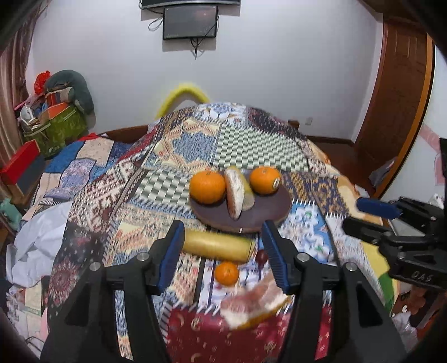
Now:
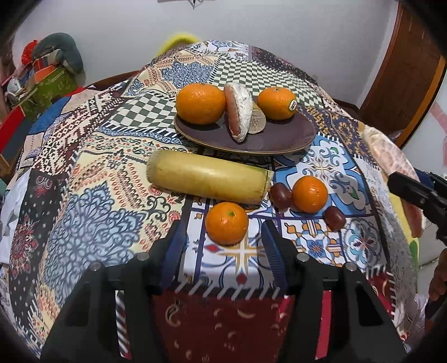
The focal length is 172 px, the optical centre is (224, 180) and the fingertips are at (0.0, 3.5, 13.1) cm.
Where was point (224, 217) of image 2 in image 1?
[225, 272]
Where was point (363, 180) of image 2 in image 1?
[329, 236]
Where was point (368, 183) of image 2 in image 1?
[334, 237]
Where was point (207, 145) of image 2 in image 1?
[213, 224]
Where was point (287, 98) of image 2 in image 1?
[272, 177]
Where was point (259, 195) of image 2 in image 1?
[246, 258]
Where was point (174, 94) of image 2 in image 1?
[185, 169]
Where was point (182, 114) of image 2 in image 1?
[194, 196]
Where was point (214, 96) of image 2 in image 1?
[217, 185]
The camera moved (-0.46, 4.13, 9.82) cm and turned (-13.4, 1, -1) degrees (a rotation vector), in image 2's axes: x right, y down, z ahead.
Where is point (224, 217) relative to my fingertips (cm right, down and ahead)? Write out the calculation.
Match in image 1: (225, 272)
Lens distortion: too large to triangulate
Depth ≈ 12.2 cm
Right of the camera = (x - centre x) × depth / focal length = (224 - 224) × 12.2 / 172 = 0.0 cm
Down from the camera = (y - centre y) × depth / focal length = (217 - 180) × 12.2 / 172 = 2.6 cm
From the fingertips = (right, down, depth) - fingertips = (0.0, 2.6, 12.2) - (0.0, 3.5, 13.1) = (0.0, -0.9, -0.9) cm
If I closed now, would that point be between the fingertips? yes
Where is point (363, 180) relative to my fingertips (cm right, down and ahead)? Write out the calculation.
Match in image 1: (329, 236)
Lens distortion: too large to triangulate
Depth ≈ 17.7 cm
Right of the camera ≈ 19.0 cm
Down from the camera ≈ 0.0 cm
From the fingertips = (right, down, depth) - fingertips = (19.0, 0.0, 17.7) - (0.0, 3.5, 13.1) = (19.0, -3.5, 4.6) cm
If I closed now, would that point be between the fingertips? no
